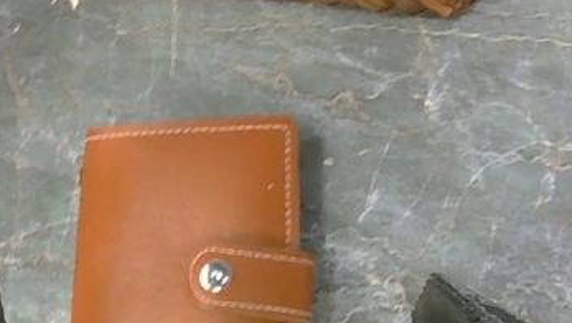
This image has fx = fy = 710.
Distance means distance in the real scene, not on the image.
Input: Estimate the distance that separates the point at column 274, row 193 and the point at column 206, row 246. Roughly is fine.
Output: 3 cm
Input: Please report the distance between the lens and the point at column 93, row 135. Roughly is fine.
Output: 24 cm
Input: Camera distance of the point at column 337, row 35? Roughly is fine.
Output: 26 cm
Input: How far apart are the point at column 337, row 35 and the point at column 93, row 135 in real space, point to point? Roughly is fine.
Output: 9 cm
